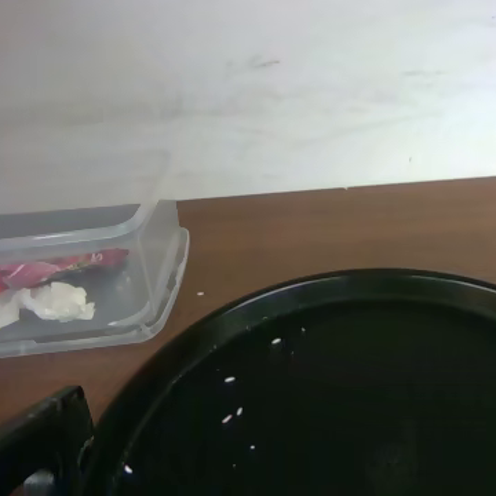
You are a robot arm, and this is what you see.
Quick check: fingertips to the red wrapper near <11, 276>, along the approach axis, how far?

25.6 centimetres.

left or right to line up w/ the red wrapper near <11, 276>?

Left.

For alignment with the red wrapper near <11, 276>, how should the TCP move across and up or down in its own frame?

Left 25.4 centimetres / down 11.4 centimetres.

